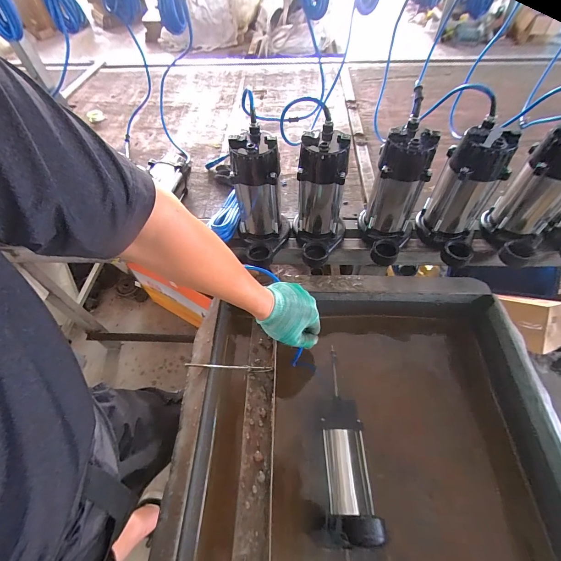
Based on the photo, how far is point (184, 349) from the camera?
1332 mm

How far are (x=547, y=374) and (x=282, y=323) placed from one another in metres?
1.34

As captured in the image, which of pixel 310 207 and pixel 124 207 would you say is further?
pixel 310 207

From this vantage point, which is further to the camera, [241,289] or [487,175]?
[487,175]

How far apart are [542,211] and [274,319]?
1.904ft

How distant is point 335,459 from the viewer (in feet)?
1.77

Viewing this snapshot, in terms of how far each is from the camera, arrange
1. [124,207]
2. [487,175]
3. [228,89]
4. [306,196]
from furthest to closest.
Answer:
[228,89], [306,196], [487,175], [124,207]

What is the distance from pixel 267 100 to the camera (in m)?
1.10

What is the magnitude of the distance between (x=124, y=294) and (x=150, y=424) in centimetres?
114.0

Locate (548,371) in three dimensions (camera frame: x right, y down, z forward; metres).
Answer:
(1.088, 0.372, 1.208)

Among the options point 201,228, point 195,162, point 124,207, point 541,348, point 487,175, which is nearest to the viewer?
point 124,207

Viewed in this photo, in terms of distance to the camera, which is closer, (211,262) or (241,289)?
(211,262)

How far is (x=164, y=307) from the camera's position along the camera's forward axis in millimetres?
1413

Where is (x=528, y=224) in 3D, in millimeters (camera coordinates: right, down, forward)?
(519, -117, 623)

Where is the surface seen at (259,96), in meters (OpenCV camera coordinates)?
(-0.078, -0.677, 1.093)

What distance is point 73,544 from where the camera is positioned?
1.025ft

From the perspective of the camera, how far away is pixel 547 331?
3.321 ft

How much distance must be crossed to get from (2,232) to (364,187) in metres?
0.75

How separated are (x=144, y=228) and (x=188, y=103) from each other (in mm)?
1046

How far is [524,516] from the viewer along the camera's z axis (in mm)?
451

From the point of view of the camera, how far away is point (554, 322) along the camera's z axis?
1.03m

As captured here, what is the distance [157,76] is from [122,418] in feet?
4.49

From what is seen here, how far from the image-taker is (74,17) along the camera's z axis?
0.65 meters
